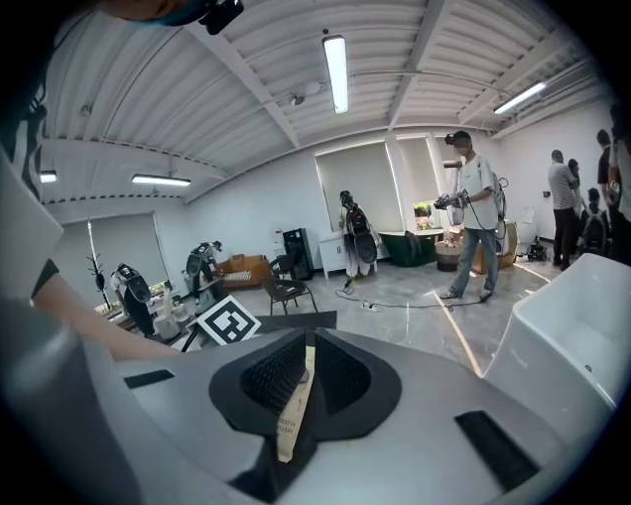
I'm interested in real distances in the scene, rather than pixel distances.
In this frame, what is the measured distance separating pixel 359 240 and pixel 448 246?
53.10 inches

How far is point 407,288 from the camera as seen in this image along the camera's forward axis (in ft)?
5.861

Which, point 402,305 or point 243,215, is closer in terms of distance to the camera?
point 402,305

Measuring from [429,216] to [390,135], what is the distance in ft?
6.173

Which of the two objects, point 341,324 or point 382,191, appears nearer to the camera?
point 341,324

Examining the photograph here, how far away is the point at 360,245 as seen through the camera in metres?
2.212

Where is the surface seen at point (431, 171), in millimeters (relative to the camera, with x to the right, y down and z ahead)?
(2440, -1715, 2495)

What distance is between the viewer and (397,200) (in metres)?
2.795

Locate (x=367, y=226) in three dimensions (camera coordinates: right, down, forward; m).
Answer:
(0.794, -0.394, 2.209)

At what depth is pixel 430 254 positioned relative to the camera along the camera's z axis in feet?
7.409

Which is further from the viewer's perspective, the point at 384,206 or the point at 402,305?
the point at 384,206

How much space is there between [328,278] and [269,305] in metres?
1.155

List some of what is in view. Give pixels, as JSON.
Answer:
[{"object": "thin beige printed paper strip", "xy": [288, 426]}]

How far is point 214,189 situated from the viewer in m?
3.221

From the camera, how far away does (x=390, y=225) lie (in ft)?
9.523

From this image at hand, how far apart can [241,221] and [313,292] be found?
2370mm

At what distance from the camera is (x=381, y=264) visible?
2801 mm

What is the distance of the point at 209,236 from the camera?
137.28 inches
